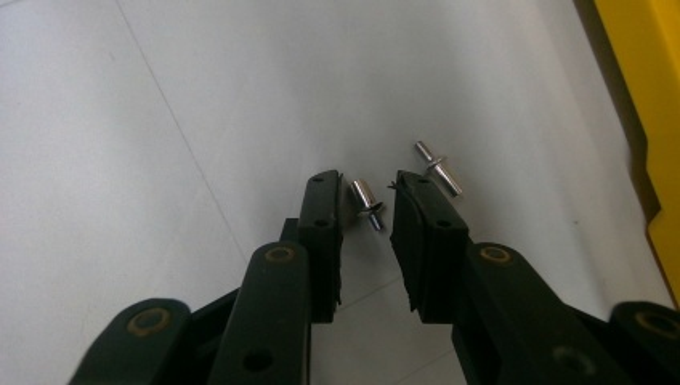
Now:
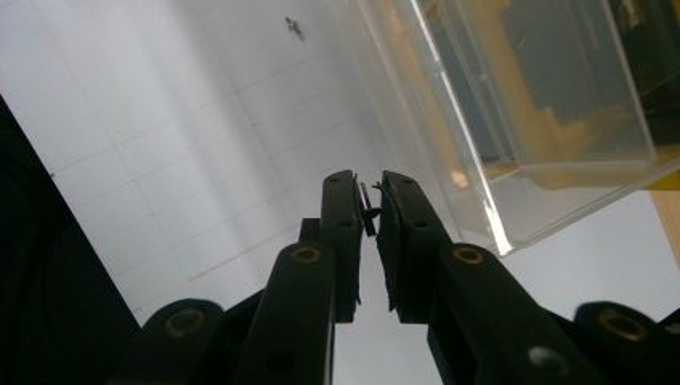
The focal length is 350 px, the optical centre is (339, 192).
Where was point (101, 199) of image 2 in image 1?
out of view
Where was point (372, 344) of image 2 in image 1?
out of view
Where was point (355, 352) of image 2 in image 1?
out of view
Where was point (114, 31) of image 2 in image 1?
out of view
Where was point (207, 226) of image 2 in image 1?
out of view
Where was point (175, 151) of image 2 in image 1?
out of view
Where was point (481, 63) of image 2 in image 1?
out of view
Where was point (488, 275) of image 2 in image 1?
on the gripper
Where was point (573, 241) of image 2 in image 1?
out of view
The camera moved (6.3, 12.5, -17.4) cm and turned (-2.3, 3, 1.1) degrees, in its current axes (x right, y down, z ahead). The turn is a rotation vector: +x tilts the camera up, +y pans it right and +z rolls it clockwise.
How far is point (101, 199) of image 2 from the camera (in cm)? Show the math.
Same point in image 1: out of view, so can't triangulate
Depth ≈ 26.6 cm
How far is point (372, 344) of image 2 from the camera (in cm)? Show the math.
Same point in image 1: out of view, so can't triangulate
Depth ≈ 31.4 cm
